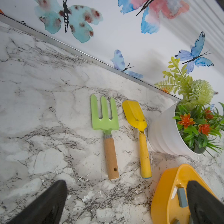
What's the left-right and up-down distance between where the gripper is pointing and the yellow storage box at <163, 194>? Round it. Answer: Approximately 9 cm right and 20 cm down.
